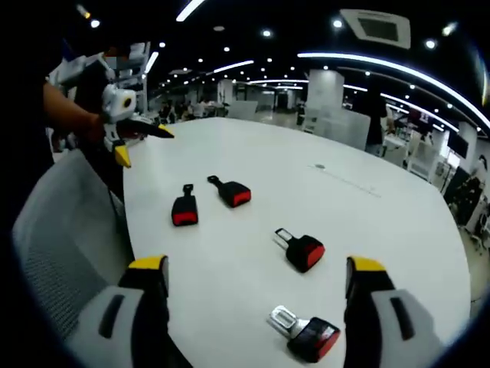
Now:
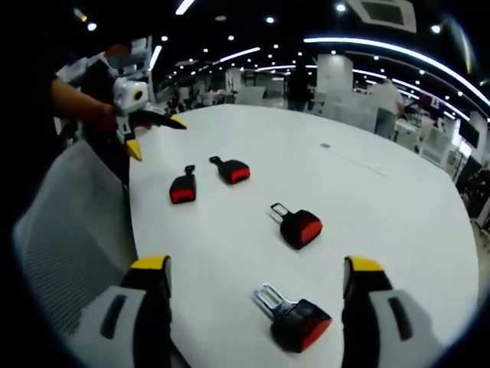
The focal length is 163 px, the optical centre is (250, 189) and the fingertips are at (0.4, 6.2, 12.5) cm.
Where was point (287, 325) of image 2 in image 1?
[303, 341]
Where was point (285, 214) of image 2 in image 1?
[290, 239]
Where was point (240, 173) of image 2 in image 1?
[241, 196]
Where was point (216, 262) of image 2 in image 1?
[226, 288]
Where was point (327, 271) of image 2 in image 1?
[331, 291]
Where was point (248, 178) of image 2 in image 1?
[249, 201]
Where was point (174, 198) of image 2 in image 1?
[176, 220]
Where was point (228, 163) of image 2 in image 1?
[229, 185]
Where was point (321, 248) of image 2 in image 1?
[324, 270]
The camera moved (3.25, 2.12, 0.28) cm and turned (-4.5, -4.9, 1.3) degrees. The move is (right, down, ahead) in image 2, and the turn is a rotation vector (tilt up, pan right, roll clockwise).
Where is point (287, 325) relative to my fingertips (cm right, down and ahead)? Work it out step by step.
Same point in image 1: (303, 341)
Lens distortion: too large to triangulate
Depth ≈ 10.6 cm
Right of the camera ≈ 3.4 cm
Down from the camera ≈ 12.4 cm
From the fingertips = (right, down, depth) − fingertips = (3.4, 12.4, 10.6) − (0.4, 6.2, 12.5) = (3.0, 6.2, -1.9) cm
Between the fingers? no
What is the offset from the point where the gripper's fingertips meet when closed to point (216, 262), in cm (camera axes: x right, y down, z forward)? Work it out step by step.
Same point in image 1: (226, 288)
Lens distortion: large, but it has little effect on this depth
Corrected for the turn = (226, 288) rotated by (4.5, 4.9, -1.3) degrees = (243, 271)
Shift in x = 243 − 216 = 27 px
Pixels from centre = 243 − 250 = -7 px
Depth = (focal length × move right − pixels from centre × move ahead) ÷ shift = (163 × 3.25 − (-7) × 0.28) ÷ 27 = (529.75 − (-1.96)) ÷ 27 = 531.71 ÷ 27 = 19.7 cm
Right of the camera ≈ -4.5 cm
Down from the camera ≈ 9.7 cm
From the fingertips = (right, down, depth) − fingertips = (-4.5, 9.7, 19.7) − (0.4, 6.2, 12.5) = (-4.9, 3.5, 7.2) cm
Between the fingers? no
